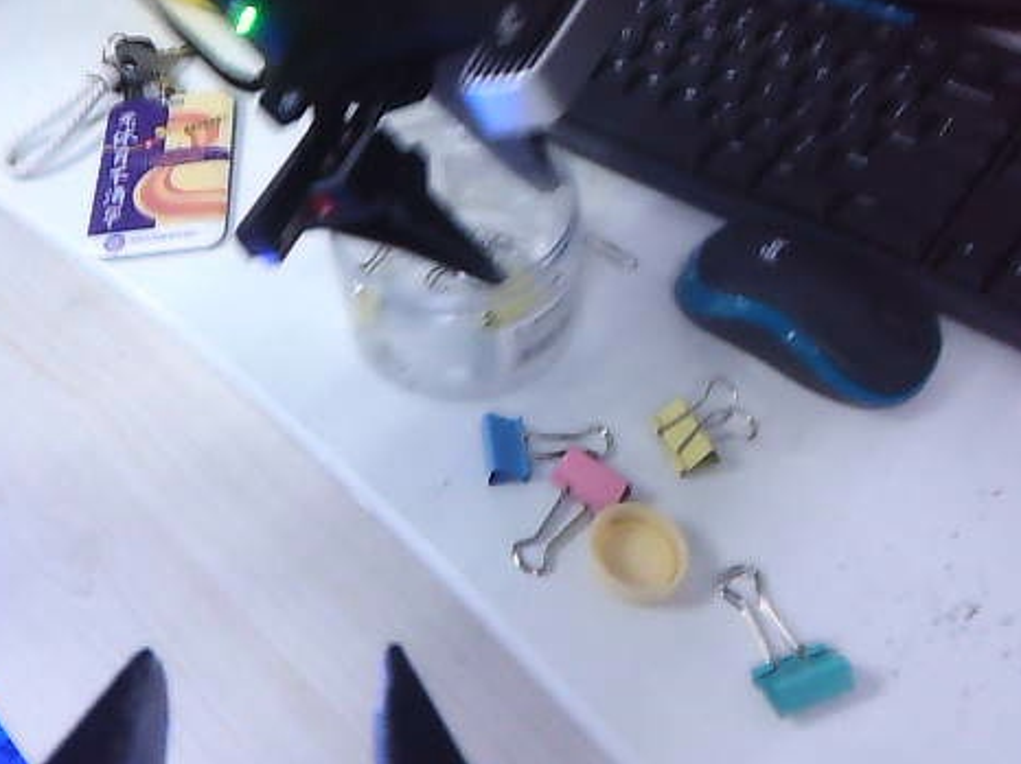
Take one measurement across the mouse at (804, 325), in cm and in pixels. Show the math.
Real size ≈ 5.4 cm
Edge pixels: (779, 369), (849, 247)
Apparent size = sqrt((849 - 779)^2 + (369 - 247)^2) = 141 px
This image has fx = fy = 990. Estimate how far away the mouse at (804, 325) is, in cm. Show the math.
Distance from the camera = focal length * real size / apparent size = 990 * 5.4 / 141 = 37.9 cm
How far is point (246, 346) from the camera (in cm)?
43.6
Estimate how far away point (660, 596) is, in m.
0.339
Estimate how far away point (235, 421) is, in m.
0.480
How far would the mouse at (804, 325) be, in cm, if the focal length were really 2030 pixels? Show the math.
Distance from the camera = focal length * real size / apparent size = 2030 * 5.4 / 141 = 77.7 cm
